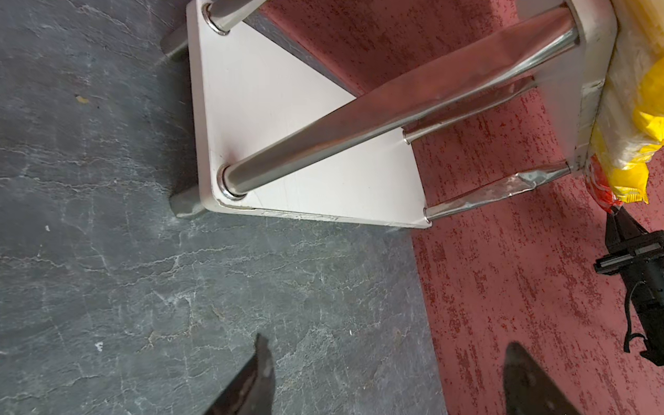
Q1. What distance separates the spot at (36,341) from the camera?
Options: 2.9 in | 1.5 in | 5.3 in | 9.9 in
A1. 9.9 in

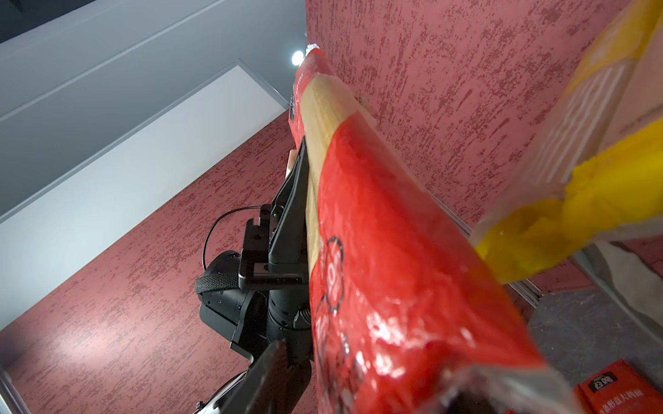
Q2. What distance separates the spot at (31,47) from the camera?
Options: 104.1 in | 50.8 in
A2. 50.8 in

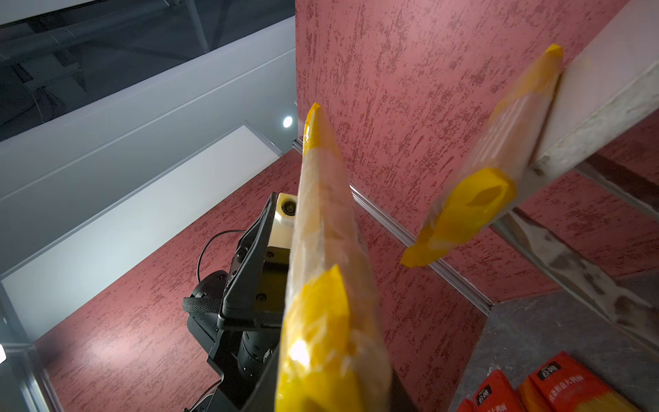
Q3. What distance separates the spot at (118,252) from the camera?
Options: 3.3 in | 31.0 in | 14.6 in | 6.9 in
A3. 31.0 in

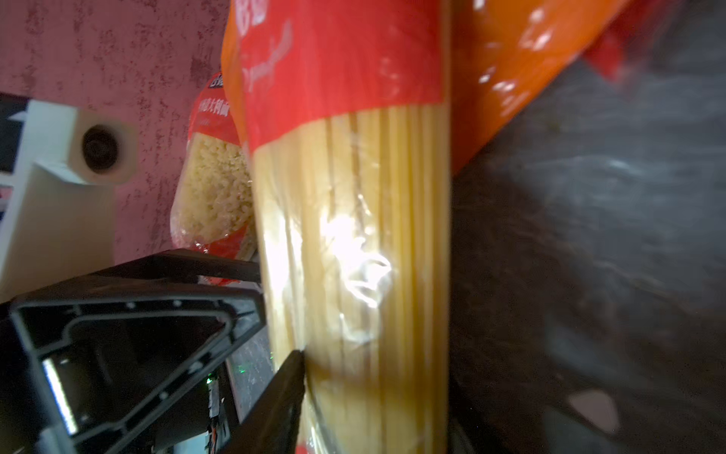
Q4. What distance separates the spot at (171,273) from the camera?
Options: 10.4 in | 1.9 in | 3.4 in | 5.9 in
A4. 5.9 in

